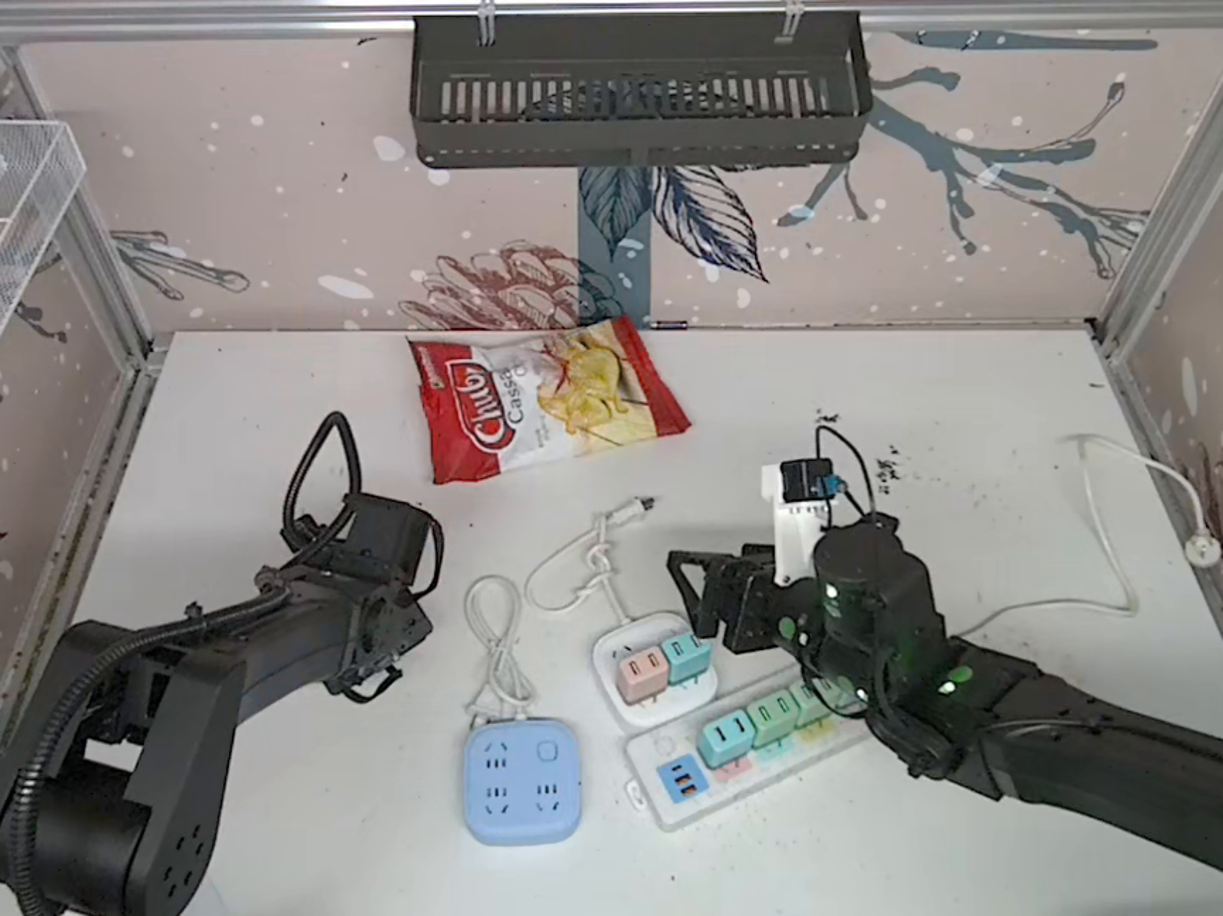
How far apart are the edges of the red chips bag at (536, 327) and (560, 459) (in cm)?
16.2
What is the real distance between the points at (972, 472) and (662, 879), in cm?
54.5
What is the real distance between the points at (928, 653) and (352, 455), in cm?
44.8
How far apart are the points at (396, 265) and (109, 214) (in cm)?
31.8
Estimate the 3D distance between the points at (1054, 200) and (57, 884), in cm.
111.7
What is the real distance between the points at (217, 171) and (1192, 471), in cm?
111.1
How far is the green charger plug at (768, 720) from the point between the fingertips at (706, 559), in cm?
14.3
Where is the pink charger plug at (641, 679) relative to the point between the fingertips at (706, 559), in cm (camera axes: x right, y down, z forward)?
-5.2, 10.6, 2.9
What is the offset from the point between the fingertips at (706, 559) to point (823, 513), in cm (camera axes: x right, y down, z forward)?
7.0, -4.7, -10.8
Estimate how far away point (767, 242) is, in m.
1.199
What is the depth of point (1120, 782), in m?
0.531
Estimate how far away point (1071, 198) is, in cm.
113.8
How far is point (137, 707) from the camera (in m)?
0.528
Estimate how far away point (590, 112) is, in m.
1.067
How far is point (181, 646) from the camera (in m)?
0.523
